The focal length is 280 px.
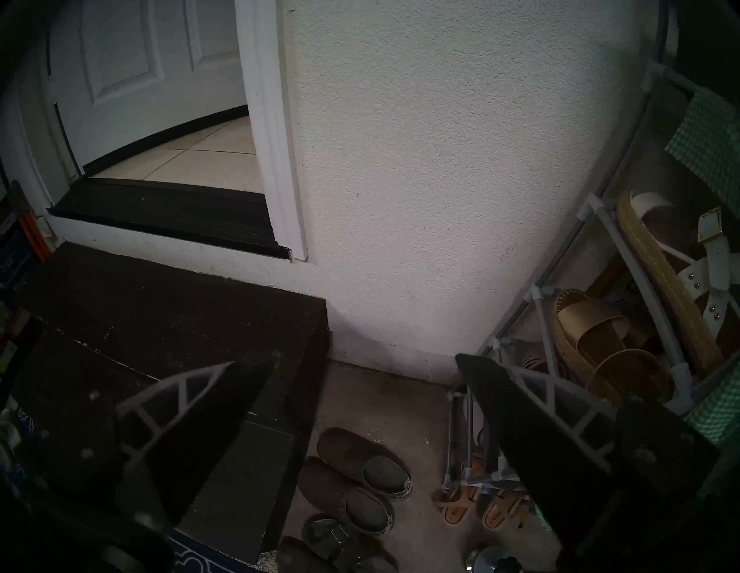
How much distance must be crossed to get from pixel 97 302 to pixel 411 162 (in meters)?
0.79

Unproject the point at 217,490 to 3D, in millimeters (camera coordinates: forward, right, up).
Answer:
(505, -312, -426)

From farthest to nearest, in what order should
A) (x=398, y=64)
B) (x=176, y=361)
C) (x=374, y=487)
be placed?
1. (x=374, y=487)
2. (x=176, y=361)
3. (x=398, y=64)

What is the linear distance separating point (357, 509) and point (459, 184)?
72.0 cm

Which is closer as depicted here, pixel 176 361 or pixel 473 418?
pixel 176 361

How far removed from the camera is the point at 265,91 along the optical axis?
32.8 cm

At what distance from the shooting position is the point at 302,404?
1.968 feet

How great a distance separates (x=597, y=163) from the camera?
0.30m

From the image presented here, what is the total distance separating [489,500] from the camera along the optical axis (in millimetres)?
659

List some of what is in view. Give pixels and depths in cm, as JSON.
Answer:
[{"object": "floor", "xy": [420, 443], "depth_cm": 76.3}]

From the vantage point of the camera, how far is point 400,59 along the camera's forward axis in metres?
0.28

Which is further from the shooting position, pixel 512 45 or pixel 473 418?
pixel 473 418

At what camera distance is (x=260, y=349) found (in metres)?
0.54

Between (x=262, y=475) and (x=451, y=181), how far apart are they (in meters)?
0.65

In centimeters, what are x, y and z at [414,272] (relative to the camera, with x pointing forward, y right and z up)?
(52.2, 8.7, 2.4)

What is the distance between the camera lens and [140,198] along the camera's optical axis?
0.62 m

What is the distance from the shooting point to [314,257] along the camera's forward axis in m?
0.55

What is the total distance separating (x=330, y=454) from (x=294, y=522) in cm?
19.0
